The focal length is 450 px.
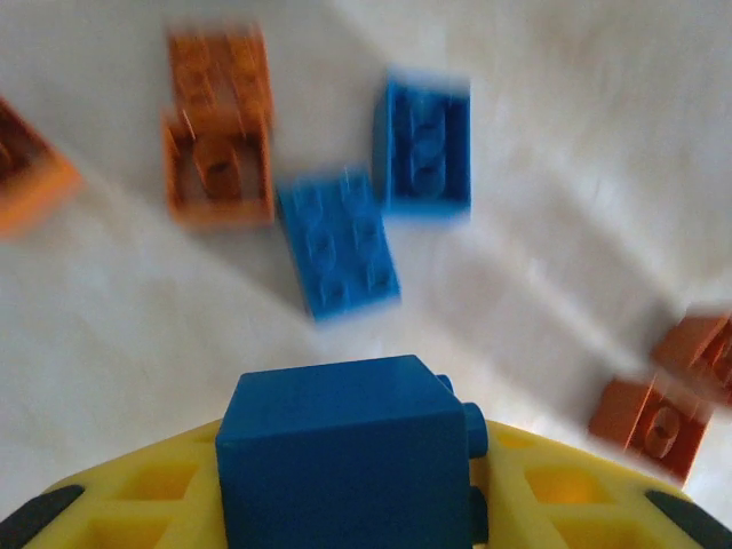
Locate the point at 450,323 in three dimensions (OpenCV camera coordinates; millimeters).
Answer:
(36, 18, 179)

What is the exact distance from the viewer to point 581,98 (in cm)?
20.2

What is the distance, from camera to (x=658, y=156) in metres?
0.209

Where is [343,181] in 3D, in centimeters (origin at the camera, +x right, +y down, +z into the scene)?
(-0.5, -3.2, 15.0)

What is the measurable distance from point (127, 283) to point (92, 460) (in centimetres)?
5.9

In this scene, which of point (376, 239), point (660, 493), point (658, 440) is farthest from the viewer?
point (658, 440)

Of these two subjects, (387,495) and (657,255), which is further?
(657,255)

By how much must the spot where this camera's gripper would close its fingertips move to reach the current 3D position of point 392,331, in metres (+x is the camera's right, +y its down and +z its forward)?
(0.012, -0.014, 0.079)

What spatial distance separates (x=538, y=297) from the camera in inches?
7.42

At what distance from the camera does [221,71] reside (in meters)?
0.145

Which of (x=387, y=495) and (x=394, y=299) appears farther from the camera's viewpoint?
(x=394, y=299)

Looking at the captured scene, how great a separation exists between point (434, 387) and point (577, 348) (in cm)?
13.7

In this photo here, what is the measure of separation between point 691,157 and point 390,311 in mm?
168

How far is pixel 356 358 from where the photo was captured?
0.169 metres

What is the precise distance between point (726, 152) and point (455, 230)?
152mm

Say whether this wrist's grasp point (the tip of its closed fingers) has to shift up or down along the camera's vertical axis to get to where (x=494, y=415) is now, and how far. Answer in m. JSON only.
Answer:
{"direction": "down", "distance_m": 0.021}

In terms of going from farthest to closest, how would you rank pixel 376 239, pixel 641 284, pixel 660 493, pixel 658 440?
pixel 641 284 > pixel 658 440 > pixel 376 239 > pixel 660 493

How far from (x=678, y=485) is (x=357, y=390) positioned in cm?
16.3

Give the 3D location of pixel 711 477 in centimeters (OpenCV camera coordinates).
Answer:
(15.9, 9.0, 20.0)

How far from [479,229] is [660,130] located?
0.356 feet

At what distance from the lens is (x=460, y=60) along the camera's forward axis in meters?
0.189

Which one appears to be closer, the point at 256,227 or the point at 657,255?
the point at 256,227

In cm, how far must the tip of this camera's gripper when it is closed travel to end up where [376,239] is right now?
7.5

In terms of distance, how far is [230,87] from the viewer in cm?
14.5

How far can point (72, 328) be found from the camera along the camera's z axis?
148 mm

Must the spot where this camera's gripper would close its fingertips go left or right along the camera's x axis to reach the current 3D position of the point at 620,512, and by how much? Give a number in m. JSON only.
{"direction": "right", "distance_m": 0.034}

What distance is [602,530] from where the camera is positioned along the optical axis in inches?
2.28
